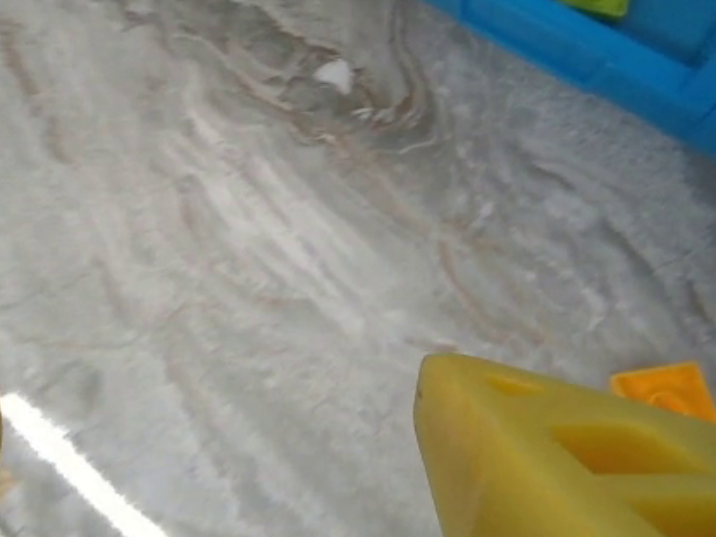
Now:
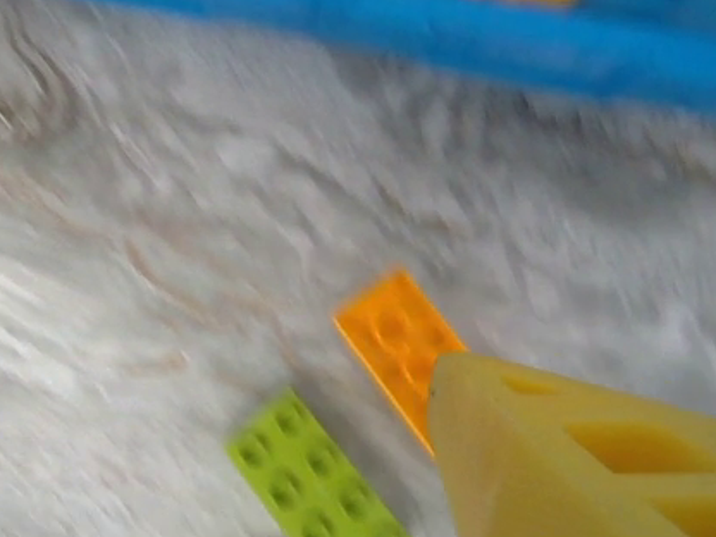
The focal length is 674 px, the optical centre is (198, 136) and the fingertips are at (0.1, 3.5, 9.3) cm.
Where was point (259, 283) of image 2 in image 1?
[544, 317]
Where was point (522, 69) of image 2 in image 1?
out of view
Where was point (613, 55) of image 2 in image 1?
out of view
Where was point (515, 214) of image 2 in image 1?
out of view
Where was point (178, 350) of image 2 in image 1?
[455, 342]
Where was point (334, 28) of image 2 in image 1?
[714, 140]
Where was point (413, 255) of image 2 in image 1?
[702, 357]
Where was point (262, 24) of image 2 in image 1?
[630, 110]
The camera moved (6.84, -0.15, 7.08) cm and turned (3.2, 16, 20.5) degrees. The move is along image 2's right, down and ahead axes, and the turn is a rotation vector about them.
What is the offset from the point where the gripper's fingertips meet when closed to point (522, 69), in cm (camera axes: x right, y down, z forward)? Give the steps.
In image 1: out of view, so can't triangulate
Estimated depth ≈ 24.6 cm
Right of the camera = (x - centre x) · depth / focal length = (522 - 198) · 24.6 / 674 = 11.8 cm
Down from the camera = (y - centre y) · depth / focal length = (69 - 136) · 24.6 / 674 = -2.4 cm
Offset = (right, down, depth) - fingertips = (11.8, -2.4, 24.6) - (0.1, 3.5, 9.3) = (11.7, -5.9, 15.3) cm
Between the fingers? no
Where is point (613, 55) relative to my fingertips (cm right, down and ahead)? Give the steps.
In image 1: out of view, so can't triangulate
Estimated depth ≈ 22.4 cm
Right of the camera = (x - centre x) · depth / focal length = (613 - 198) · 22.4 / 674 = 13.8 cm
Down from the camera = (y - centre y) · depth / focal length = (55 - 136) · 22.4 / 674 = -2.7 cm
Offset = (right, down, depth) - fingertips = (13.8, -2.7, 22.4) - (0.1, 3.5, 9.3) = (13.7, -6.2, 13.1) cm
Between the fingers? no
